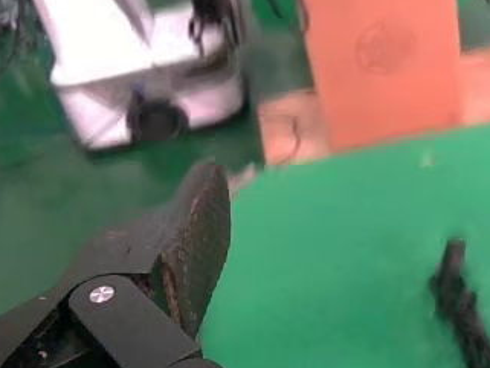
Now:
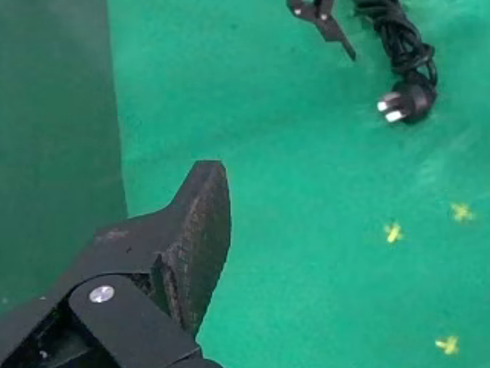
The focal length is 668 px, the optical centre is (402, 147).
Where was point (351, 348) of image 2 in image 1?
out of view
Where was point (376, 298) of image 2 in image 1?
out of view
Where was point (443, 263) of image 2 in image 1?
out of view
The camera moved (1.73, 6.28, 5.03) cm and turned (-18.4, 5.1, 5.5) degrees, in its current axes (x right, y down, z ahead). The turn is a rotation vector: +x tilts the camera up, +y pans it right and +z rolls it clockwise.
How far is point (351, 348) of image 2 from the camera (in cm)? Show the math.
Same point in image 1: out of view, so can't triangulate
Depth: about 41.7 cm
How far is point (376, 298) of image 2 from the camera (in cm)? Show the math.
Same point in image 1: out of view, so can't triangulate
Depth: about 43.5 cm
